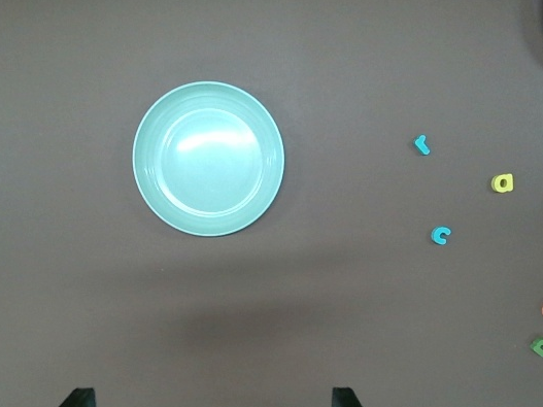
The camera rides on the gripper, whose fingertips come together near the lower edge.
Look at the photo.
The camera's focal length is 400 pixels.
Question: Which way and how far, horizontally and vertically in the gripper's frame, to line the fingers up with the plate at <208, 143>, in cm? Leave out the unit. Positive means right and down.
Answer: [-3.3, -16.5]

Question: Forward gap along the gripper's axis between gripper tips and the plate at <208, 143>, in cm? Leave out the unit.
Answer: 38.6

